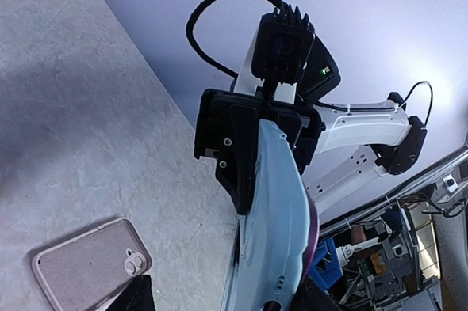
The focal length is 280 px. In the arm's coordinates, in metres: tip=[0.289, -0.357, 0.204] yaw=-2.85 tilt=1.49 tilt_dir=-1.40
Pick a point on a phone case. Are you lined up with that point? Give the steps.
Phone case: pixel (84, 271)
Going straight down, the gripper lands at: (220, 286)
Error right in the picture ≈ 0.035 m, after correcting for the viewing angle (in raw pixels, the point is left of the landing spot)
Error up in the picture ≈ 0.083 m
Picture right, in the arm's axes = (cos(yaw), sin(yaw)) = (cos(-2.85), sin(-2.85)) = (-0.958, -0.287)
Picture up, in the arm's axes = (-sin(yaw), cos(yaw)) = (0.287, -0.958)
Move = error right * picture right + error up * picture up = 0.035 * (-0.958, -0.287) + 0.083 * (0.287, -0.958) = (-0.010, -0.090) m
Target = tip + move = (0.289, -0.357) + (-0.010, -0.090) = (0.279, -0.447) m
Length of the move = sqrt((-0.010)^2 + (-0.090)^2) = 0.091 m
Lined up (within 0.02 m)? 0.091 >= 0.02, so no
